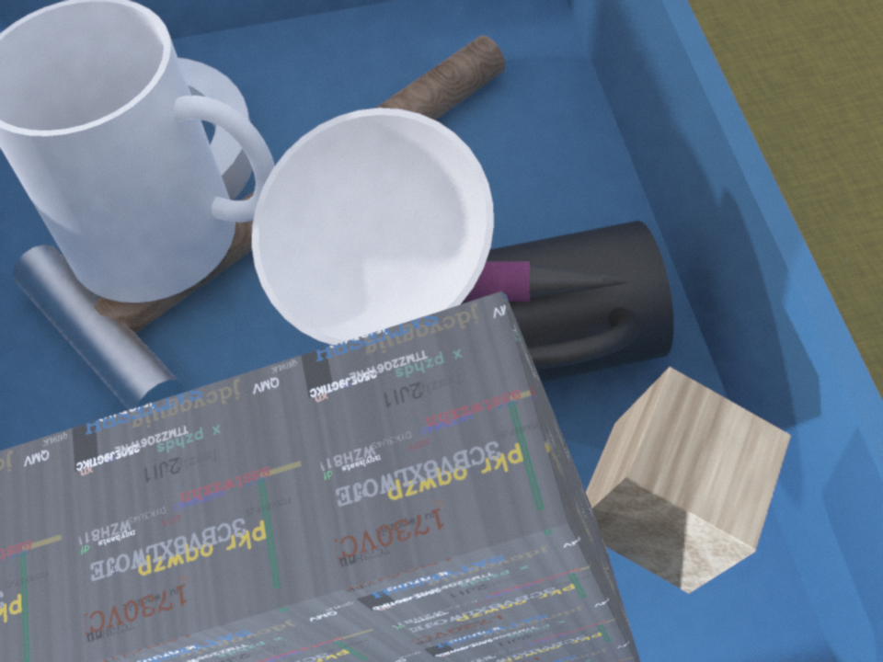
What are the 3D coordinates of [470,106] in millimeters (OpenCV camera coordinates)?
(17, -130, 654)

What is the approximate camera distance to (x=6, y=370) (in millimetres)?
568

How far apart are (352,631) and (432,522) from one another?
45mm

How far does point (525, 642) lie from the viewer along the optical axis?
31.5 cm

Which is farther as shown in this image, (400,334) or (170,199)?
(170,199)

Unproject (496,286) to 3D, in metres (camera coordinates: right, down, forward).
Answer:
(0.024, -0.019, 0.487)

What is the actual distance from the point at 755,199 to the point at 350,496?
27.9cm

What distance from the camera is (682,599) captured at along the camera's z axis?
49.6 centimetres

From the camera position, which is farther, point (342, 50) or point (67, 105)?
point (342, 50)

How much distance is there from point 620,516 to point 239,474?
0.611 feet

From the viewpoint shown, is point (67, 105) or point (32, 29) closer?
point (32, 29)

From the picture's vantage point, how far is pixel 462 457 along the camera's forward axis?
244 mm

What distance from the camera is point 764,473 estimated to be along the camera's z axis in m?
0.398

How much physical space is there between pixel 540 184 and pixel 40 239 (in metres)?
0.273

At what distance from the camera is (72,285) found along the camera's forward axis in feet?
1.850

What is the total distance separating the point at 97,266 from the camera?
1.745 ft

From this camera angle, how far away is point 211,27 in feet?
2.261

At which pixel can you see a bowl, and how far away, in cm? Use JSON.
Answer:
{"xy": [372, 224], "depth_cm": 49.2}
